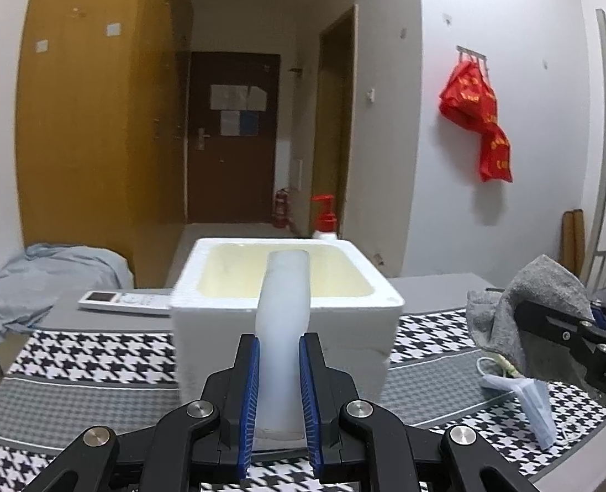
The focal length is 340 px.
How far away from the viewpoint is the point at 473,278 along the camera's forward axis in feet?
2.499

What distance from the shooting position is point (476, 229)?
1.666 m

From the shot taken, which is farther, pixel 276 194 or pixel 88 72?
pixel 276 194

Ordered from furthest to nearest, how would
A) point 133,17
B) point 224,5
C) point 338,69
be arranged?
point 224,5
point 338,69
point 133,17

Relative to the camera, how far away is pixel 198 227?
3715 mm

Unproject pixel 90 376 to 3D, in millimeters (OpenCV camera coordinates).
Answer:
(-264, 164, 343)

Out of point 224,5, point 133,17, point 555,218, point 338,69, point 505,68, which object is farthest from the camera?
point 224,5

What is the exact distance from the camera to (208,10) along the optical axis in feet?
10.405

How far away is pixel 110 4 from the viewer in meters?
1.018

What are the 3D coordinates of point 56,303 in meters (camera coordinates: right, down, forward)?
(-0.444, 0.102, 0.492)

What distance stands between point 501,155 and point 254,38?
124.68 inches

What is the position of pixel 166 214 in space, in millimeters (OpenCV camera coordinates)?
(-1028, -242, 2412)

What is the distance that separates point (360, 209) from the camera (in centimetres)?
209.5

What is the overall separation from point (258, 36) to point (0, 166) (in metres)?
3.311

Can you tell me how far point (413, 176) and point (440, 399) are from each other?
1301 millimetres

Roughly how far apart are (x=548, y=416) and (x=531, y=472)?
7.1 centimetres

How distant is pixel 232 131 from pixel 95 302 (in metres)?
3.544

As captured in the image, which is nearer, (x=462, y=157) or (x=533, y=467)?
(x=533, y=467)

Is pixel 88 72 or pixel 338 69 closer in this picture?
pixel 88 72

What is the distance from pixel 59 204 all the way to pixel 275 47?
3221 mm

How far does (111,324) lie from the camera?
462 mm

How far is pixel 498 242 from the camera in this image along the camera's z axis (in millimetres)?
1736

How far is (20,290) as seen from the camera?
0.937 meters
